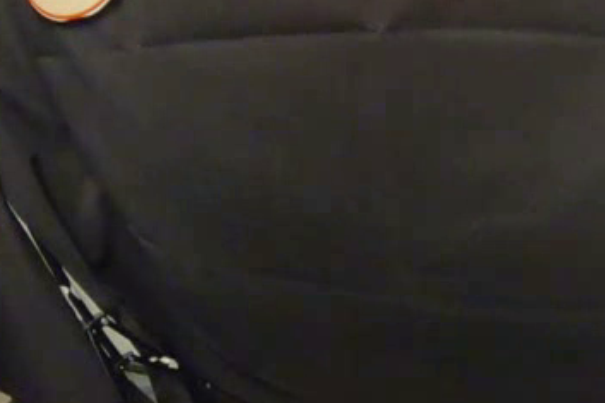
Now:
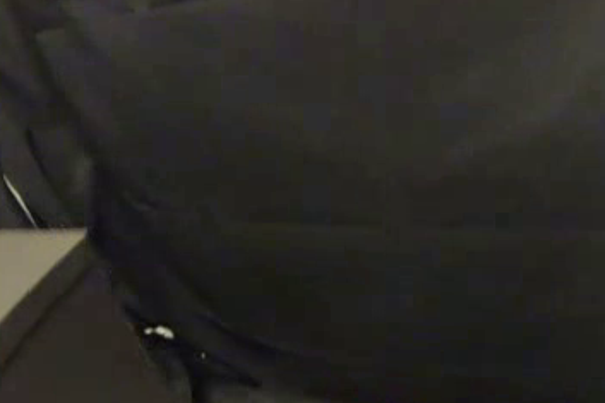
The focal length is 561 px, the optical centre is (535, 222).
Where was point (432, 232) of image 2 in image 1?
[440, 301]
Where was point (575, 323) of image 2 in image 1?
[587, 397]
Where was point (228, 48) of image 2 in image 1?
[225, 96]
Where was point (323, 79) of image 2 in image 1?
[324, 137]
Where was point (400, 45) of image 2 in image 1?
[407, 105]
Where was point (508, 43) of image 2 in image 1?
[527, 110]
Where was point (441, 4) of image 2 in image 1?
[453, 62]
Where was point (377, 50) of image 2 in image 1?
[382, 110]
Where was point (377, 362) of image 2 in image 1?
out of view
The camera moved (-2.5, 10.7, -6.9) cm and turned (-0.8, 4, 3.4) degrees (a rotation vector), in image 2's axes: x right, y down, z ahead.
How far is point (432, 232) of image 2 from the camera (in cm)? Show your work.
Match in image 1: (440, 301)
Lens distortion: too large to triangulate
Depth by eye ≈ 82.4 cm
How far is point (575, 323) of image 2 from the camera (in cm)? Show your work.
Match in image 1: (587, 397)
Lens distortion: too large to triangulate
Depth by eye ≈ 92.0 cm
